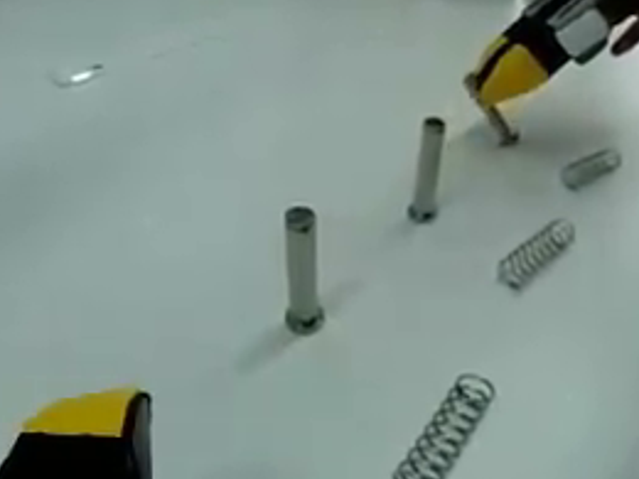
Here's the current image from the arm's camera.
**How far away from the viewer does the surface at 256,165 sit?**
approx. 32.4 centimetres

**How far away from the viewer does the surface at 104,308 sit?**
approx. 22.9 centimetres

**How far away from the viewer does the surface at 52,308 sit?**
approx. 22.7 centimetres

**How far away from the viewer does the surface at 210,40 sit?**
approx. 52.1 centimetres

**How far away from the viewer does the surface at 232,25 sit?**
approx. 56.6 centimetres

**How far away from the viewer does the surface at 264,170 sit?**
approx. 32.0 centimetres

